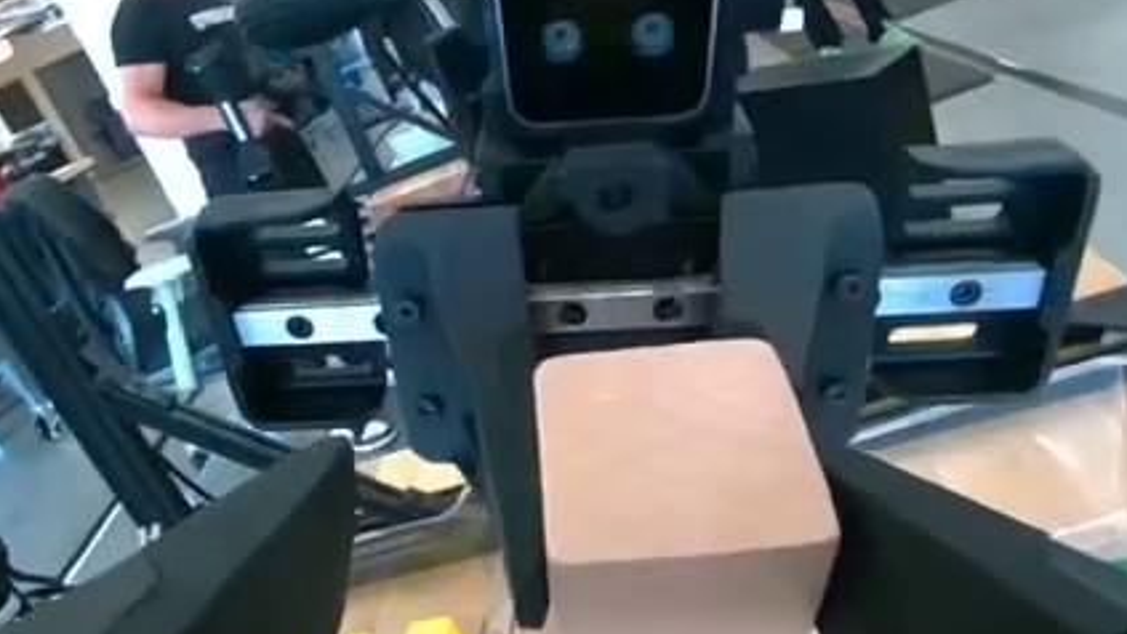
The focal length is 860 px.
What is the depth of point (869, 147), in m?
2.20
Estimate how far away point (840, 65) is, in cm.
233.0
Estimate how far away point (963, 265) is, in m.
0.19
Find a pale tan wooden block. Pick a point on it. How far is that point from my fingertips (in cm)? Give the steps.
Where the fingertips would meet: at (579, 469), depth ≈ 10.9 cm
Pale tan wooden block: at (691, 515), depth ≈ 9.0 cm
Forward = object depth - fingertip depth = 9.0 - 10.9 = -1.9 cm
Right of the fingertips ≈ 1.0 cm
Down from the fingertips ≈ 0.2 cm
Total distance = √(forward² + right² + down²) = √((-1.9)² + 1.0² + 0.2²) = 2.2 cm
